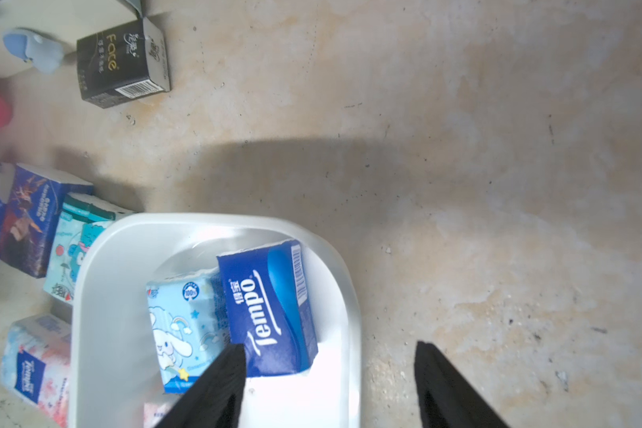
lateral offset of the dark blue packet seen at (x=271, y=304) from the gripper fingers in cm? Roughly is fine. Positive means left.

+3

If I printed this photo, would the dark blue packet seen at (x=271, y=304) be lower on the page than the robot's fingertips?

no

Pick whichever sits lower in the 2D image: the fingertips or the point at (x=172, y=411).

the point at (x=172, y=411)

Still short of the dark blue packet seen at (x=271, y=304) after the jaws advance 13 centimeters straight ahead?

no

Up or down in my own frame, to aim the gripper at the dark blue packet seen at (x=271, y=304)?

down

